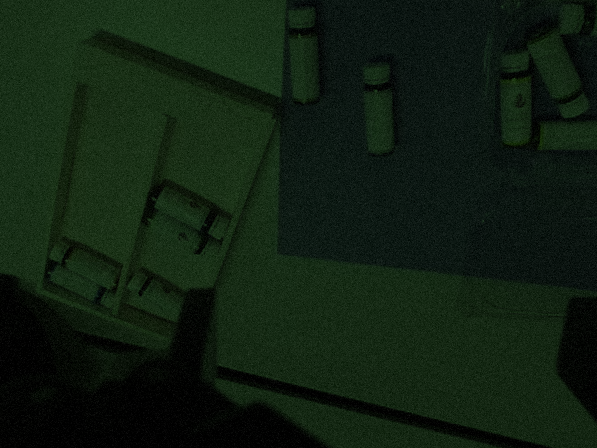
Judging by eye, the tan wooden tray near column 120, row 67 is 57 cm from the camera.
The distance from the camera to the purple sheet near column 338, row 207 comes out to 62 cm.
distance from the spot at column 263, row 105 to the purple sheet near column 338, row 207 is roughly 12 cm
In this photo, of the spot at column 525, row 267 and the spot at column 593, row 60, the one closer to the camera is the spot at column 593, row 60.
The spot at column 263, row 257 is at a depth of 66 cm.
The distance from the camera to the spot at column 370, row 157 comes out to 59 cm.
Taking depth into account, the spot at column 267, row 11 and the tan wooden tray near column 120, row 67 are 14 cm apart.
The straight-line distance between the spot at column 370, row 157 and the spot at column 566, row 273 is 22 cm.
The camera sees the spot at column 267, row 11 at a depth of 55 cm.
